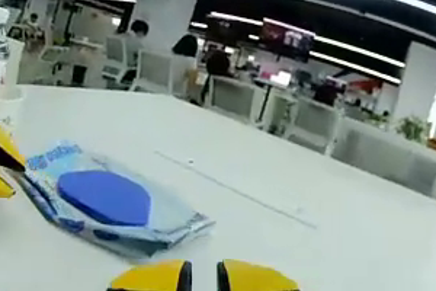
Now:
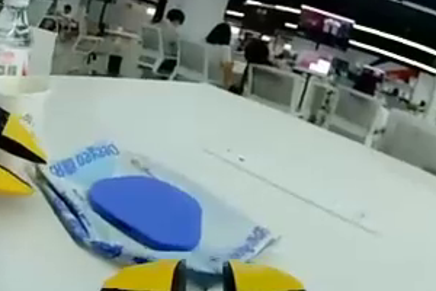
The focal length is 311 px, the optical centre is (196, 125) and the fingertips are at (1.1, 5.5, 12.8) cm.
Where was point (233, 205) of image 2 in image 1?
[178, 196]
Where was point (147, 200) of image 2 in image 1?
[105, 188]
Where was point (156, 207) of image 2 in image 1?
[112, 194]
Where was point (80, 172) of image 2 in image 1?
[50, 166]
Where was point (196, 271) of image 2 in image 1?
[142, 240]
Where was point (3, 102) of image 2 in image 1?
out of view
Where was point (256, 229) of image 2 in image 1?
[196, 214]
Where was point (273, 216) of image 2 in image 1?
[217, 210]
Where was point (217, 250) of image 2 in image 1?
[161, 226]
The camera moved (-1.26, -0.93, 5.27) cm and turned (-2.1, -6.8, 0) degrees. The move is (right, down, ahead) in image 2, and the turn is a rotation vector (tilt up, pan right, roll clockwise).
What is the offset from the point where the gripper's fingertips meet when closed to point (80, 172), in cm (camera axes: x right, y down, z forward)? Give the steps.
Match in image 1: (50, 166)
Lens distortion: too large to triangulate
Estimated depth: about 29.1 cm
Right of the camera: about -11.6 cm
Down from the camera: about 4.7 cm
From the fingertips = (right, down, depth) - fingertips = (-11.6, 4.7, 29.1) - (1.1, 5.5, 12.8) = (-12.7, -0.8, 16.3) cm
Between the fingers? no
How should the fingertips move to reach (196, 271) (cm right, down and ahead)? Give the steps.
Match in image 1: (142, 240)
Lens distortion: too large to triangulate
Estimated depth: about 21.5 cm
Right of the camera: about 0.0 cm
Down from the camera: about 11.0 cm
From the fingertips = (right, down, depth) - fingertips = (0.0, 11.0, 21.5) - (1.1, 5.5, 12.8) = (-1.1, 5.5, 8.7) cm
Between the fingers? no
